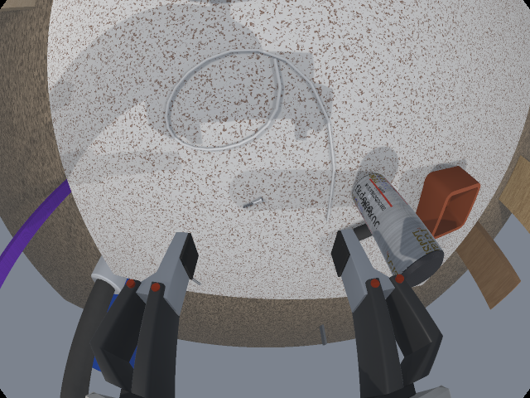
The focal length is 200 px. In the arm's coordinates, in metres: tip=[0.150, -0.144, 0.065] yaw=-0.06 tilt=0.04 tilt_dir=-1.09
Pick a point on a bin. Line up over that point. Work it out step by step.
Bin: pixel (439, 196)
Going straight down, the gripper lands at: (261, 159)
Error right in the picture ≈ 0.240 m
Error up in the picture ≈ -0.029 m
Picture right, in the arm's axes = (cos(yaw), sin(yaw)) = (cos(-0.06), sin(-0.06)) = (0.998, -0.060)
Picture up, in the arm's axes = (-sin(yaw), cos(yaw)) = (0.060, 0.998)
Move = error right × picture right + error up × picture up = 0.240 × (0.998, -0.060) + (-0.029) × (0.060, 0.998) = (0.238, -0.043) m
Target = tip + move = (0.150, -0.144) + (0.238, -0.043) = (0.388, -0.187) m
Length of the move = √(0.238² + (-0.043)²) = 0.242 m
Already lined up (within 0.02 m)? 0.242 ≥ 0.02, so no
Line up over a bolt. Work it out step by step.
Bolt: pixel (252, 203)
Going straight down, the gripper lands at: (261, 159)
Error right in the picture ≈ -0.012 m
Error up in the picture ≈ -0.056 m
Picture right, in the arm's axes = (cos(yaw), sin(yaw)) = (cos(-0.06), sin(-0.06)) = (0.998, -0.060)
Picture up, in the arm's axes = (-sin(yaw), cos(yaw)) = (0.060, 0.998)
Move = error right × picture right + error up × picture up = -0.012 × (0.998, -0.060) + (-0.056) × (0.060, 0.998) = (-0.015, -0.055) m
Target = tip + move = (0.150, -0.144) + (-0.015, -0.055) = (0.135, -0.199) m
Length of the move = √((-0.015)² + (-0.055)²) = 0.057 m
Already lined up (within 0.02 m)? 0.057 ≥ 0.02, so no
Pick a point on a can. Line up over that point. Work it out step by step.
Can: pixel (397, 230)
Going straight down, the gripper lands at: (261, 159)
Error right in the picture ≈ 0.121 m
Error up in the picture ≈ -0.023 m
Picture right, in the arm's axes = (cos(yaw), sin(yaw)) = (cos(-0.06), sin(-0.06)) = (0.998, -0.060)
Picture up, in the arm's axes = (-sin(yaw), cos(yaw)) = (0.060, 0.998)
Move = error right × picture right + error up × picture up = 0.121 × (0.998, -0.060) + (-0.023) × (0.060, 0.998) = (0.119, -0.030) m
Target = tip + move = (0.150, -0.144) + (0.119, -0.030) = (0.269, -0.174) m
Length of the move = √(0.119² + (-0.030)²) = 0.123 m
Already lined up (within 0.02 m)? 0.123 ≥ 0.02, so no
